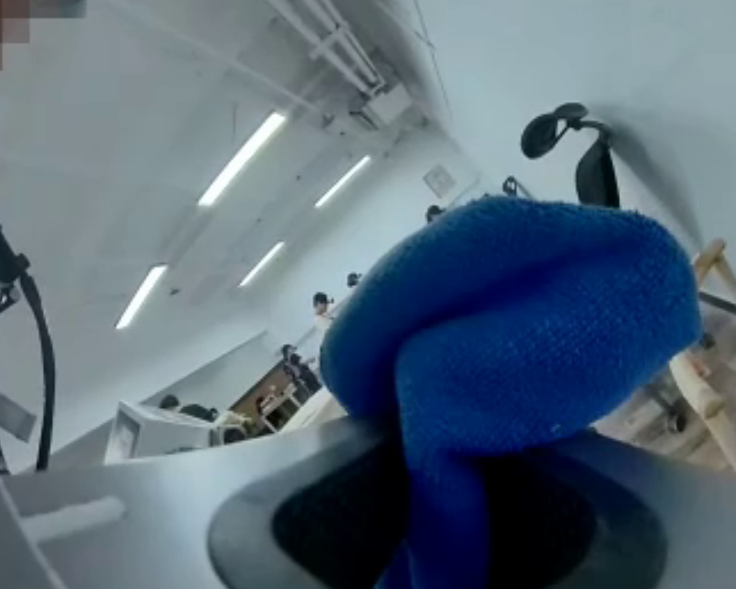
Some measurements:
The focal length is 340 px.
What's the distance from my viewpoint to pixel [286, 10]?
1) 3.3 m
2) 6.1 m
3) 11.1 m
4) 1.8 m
4) 1.8 m
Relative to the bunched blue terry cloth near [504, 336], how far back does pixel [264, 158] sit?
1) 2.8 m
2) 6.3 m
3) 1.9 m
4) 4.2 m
4) 4.2 m
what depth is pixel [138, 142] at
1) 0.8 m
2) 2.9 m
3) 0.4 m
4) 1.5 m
2) 2.9 m
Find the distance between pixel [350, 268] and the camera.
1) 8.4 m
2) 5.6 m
2) 5.6 m
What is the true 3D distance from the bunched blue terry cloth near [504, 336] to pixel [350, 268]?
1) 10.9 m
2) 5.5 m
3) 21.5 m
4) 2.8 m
2) 5.5 m
